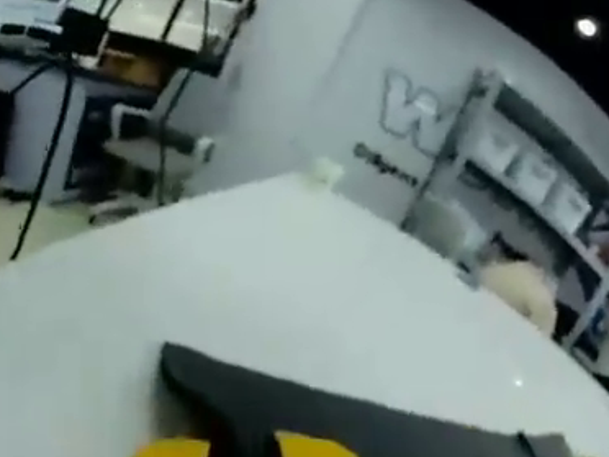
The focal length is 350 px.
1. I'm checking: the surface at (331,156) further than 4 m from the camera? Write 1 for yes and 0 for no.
0
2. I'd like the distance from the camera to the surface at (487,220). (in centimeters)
Approximately 249.4 cm.
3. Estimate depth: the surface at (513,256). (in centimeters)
About 251.2 cm.
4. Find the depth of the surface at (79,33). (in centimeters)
Around 167.9 cm.
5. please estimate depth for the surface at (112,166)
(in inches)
It's 71.3 in away.
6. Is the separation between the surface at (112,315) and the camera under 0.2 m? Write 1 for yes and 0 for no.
1
